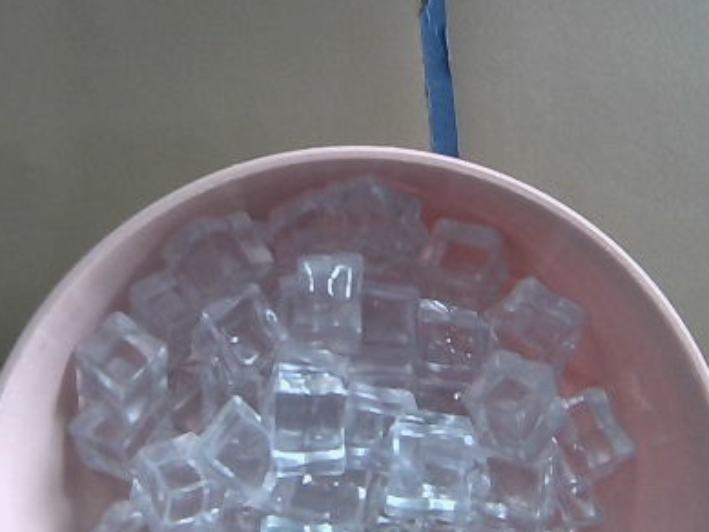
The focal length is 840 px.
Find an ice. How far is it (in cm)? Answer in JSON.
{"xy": [513, 401], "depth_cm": 25.7}
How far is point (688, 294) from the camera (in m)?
0.321
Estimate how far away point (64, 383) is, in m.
0.258
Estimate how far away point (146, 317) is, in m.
0.261
